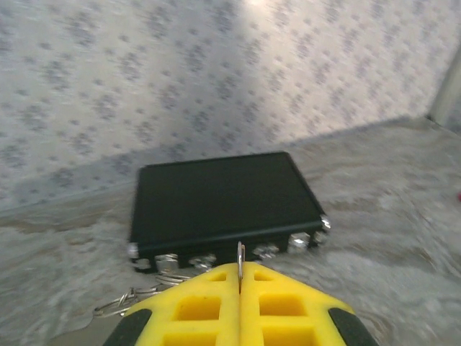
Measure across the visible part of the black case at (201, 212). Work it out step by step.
Actual size ≈ 28.9 cm
Endpoints: (132, 220), (316, 200)
Size in the image = √((316 − 132)² + (220 − 200)²) = 185 px
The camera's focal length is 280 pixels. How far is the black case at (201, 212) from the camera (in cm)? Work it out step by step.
Depth = focal length × actual size / size in the image = 280 × 28.9 / 185 = 43.7 cm
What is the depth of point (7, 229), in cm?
49.9
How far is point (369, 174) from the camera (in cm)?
61.5
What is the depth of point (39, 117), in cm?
48.2
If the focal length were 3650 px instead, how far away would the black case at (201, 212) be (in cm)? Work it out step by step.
Depth = focal length × actual size / size in the image = 3650 × 28.9 / 185 = 570.2 cm
